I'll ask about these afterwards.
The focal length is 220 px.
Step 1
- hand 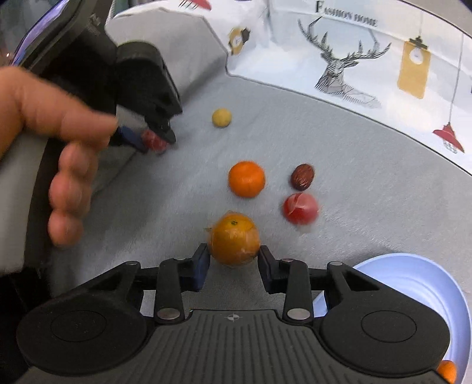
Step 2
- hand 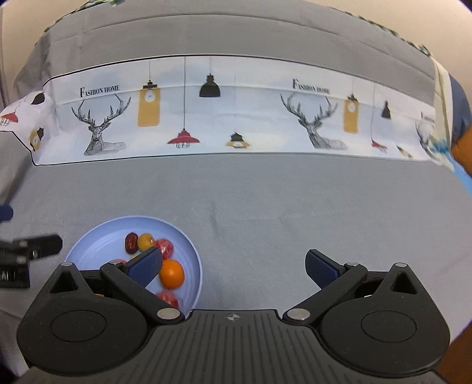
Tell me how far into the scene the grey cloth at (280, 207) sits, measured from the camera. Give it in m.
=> Approximately 0.388 metres.
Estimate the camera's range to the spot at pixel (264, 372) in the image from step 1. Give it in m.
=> Somewhere near 0.037 metres.
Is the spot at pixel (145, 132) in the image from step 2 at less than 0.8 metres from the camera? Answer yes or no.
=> yes
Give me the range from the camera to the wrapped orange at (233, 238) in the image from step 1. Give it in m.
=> 0.130 metres.
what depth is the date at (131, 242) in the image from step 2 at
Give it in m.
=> 0.287 metres from the camera.
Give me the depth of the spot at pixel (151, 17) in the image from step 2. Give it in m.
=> I'd estimate 0.418 metres.
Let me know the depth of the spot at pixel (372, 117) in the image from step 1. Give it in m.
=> 0.286 metres from the camera.
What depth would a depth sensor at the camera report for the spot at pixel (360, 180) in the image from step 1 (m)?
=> Estimated at 0.222 metres.
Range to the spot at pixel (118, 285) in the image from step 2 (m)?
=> I'd estimate 0.069 metres.
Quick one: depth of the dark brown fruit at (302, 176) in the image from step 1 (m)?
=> 0.218 metres or so.
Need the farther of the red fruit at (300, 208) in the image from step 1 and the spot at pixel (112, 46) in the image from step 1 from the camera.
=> The red fruit at (300, 208) in the image from step 1, by depth.
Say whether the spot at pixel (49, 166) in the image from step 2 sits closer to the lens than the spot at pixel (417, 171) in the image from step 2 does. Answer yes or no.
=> yes
